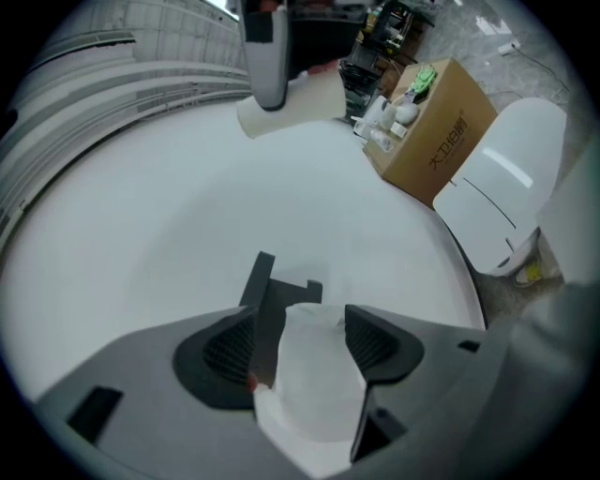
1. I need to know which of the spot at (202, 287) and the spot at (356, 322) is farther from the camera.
The spot at (202, 287).
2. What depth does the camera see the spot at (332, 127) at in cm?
133.6 centimeters.
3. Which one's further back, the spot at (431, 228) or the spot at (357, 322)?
The spot at (431, 228).
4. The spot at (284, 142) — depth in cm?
62.1 centimeters.
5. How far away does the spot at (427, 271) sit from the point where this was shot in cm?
36.7 centimeters.
